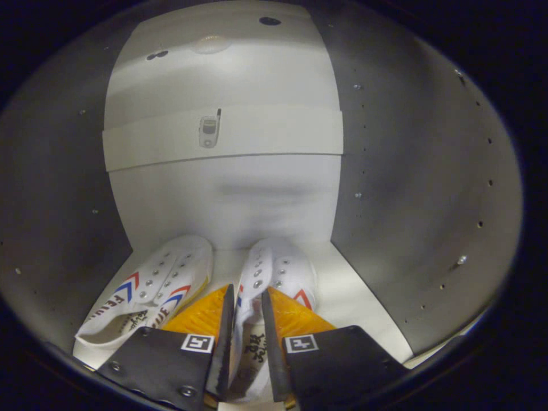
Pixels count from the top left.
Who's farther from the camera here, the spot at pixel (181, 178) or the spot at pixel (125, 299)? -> spot at pixel (181, 178)
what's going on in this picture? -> a gripper with black and orange fingers is at a pair of white shoes with red and blue stripes, inside a compartment with a white back and grey sides.
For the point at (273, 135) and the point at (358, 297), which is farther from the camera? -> point at (273, 135)
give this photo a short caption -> gripper reaching for white sneakers
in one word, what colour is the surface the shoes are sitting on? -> white
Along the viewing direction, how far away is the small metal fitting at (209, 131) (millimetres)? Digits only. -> 205
